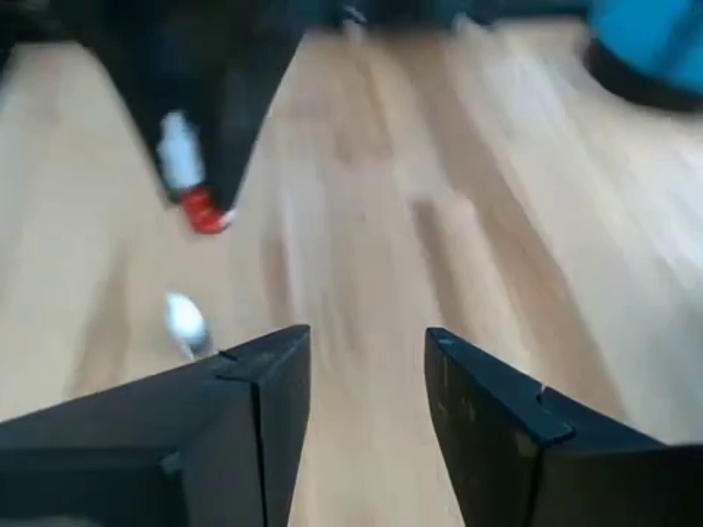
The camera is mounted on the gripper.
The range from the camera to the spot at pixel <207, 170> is 17 cm.
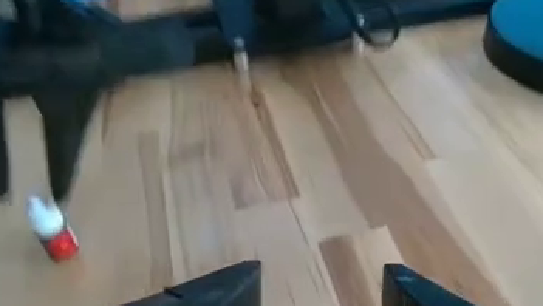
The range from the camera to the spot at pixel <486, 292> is 26 cm.
